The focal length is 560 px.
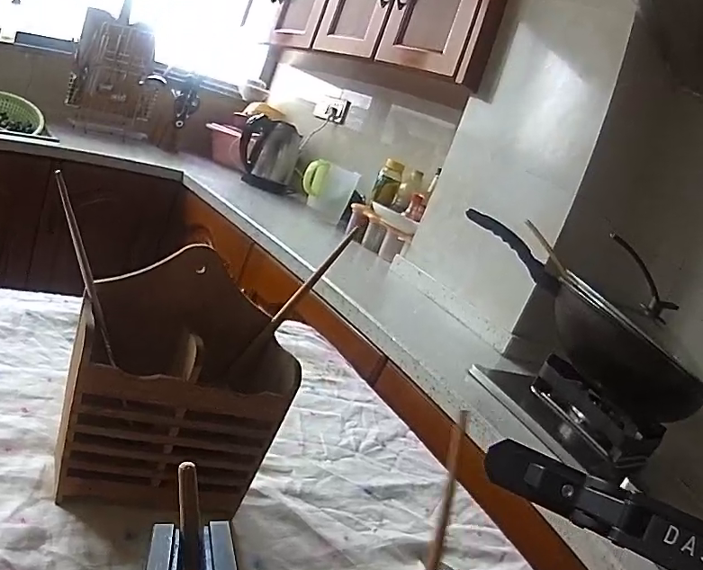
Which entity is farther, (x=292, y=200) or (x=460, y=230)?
(x=292, y=200)

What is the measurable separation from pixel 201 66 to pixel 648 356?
1.962m

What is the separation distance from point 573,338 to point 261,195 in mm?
1002

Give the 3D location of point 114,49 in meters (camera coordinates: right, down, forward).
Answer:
(-0.692, -0.795, 1.576)

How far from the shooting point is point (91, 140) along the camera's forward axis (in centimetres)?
146.9

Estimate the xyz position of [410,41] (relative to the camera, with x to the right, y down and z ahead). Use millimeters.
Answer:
(180, -599, 1287)

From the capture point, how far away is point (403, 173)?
1589mm

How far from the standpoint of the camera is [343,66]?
5.580 ft

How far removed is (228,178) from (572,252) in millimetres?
1021

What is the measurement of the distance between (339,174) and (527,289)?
0.697 metres

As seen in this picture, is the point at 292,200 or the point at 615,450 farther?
the point at 292,200

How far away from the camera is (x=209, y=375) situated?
1.289 ft

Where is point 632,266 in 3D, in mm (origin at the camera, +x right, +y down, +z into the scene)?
(601, -67, 1072)

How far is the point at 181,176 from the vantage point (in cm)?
146.2

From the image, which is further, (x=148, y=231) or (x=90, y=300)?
(x=148, y=231)

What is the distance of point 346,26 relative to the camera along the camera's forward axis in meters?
1.479

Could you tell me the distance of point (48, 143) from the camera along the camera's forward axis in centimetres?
124.0

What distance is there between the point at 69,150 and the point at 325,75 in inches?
41.96

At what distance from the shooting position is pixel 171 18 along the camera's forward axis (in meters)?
1.955

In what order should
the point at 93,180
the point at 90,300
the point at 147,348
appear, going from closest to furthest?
1. the point at 90,300
2. the point at 147,348
3. the point at 93,180

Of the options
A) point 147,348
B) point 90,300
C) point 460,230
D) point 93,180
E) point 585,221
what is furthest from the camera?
point 93,180

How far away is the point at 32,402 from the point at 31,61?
1.609 m

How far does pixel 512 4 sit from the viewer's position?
1112mm
